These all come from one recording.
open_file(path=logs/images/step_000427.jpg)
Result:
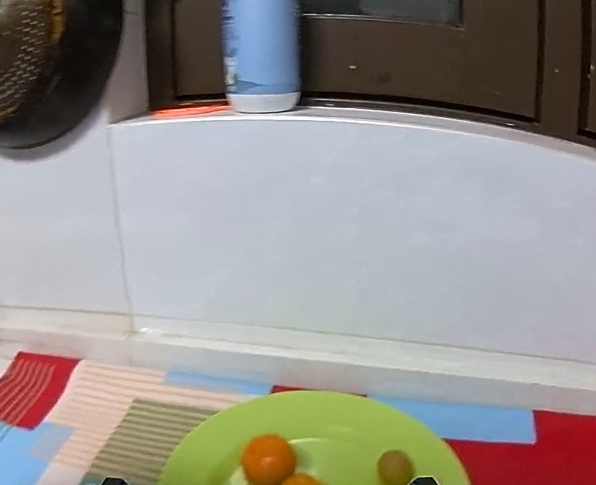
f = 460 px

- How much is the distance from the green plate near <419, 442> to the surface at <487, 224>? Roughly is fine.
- about 0.18 metres
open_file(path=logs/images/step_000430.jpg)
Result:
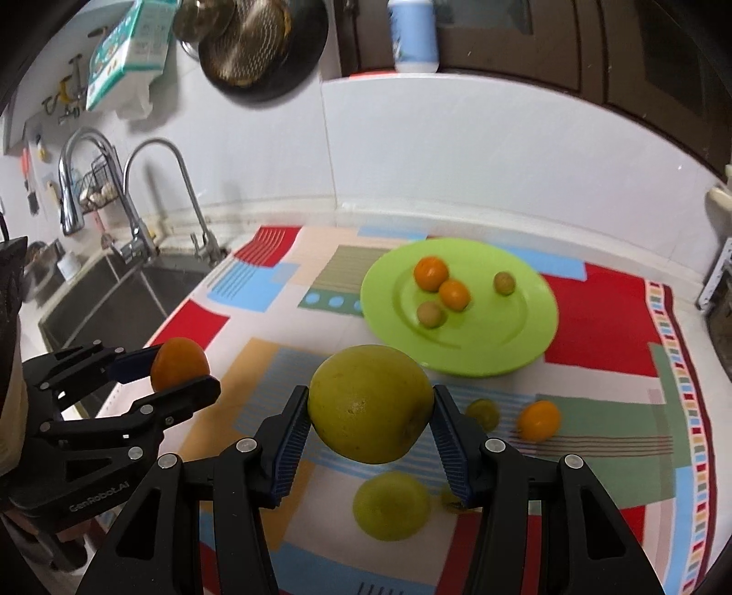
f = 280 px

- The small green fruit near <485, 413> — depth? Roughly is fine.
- about 0.19 metres
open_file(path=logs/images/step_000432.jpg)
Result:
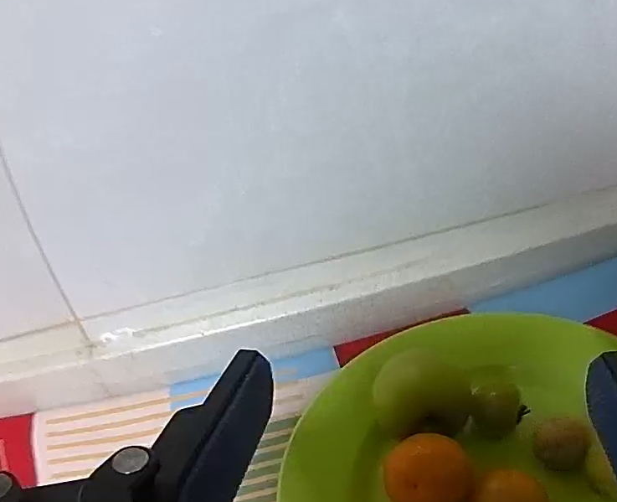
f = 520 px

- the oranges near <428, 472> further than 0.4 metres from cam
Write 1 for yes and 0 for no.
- 0
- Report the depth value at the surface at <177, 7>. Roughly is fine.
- about 0.20 metres
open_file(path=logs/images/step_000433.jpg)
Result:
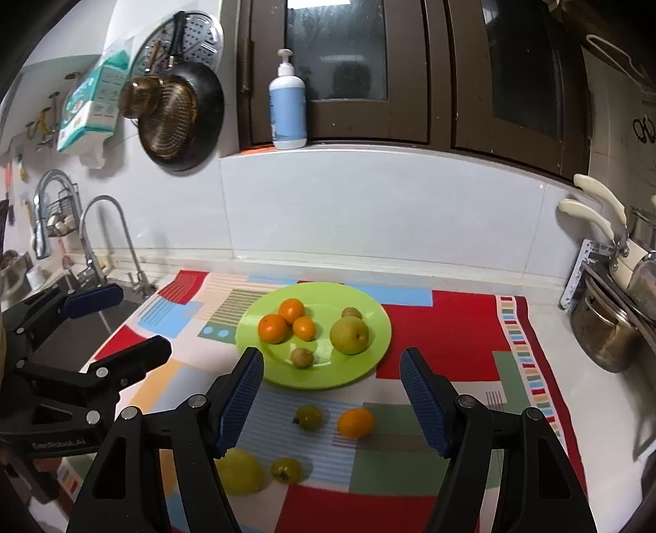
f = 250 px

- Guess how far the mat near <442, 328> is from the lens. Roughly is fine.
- about 0.36 metres
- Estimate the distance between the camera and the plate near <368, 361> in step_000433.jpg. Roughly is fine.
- about 0.30 metres
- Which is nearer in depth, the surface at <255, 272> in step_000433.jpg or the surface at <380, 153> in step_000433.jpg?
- the surface at <380, 153> in step_000433.jpg
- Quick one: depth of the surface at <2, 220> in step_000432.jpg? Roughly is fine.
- about 0.24 metres
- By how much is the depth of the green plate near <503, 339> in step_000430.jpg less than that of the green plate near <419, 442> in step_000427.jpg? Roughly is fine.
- 0.07 metres
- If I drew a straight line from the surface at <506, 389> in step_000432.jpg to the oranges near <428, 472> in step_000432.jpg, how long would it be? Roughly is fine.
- about 0.06 metres
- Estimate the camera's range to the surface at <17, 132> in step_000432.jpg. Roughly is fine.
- about 0.22 metres
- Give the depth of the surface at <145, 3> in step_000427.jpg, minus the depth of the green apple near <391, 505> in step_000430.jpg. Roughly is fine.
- 0.26 metres
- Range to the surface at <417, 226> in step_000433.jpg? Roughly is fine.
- about 0.40 metres
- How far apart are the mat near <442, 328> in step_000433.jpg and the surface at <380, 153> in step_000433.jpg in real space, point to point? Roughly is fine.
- about 0.29 metres
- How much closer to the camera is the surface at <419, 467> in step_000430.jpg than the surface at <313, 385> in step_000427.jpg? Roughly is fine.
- 0.22 metres
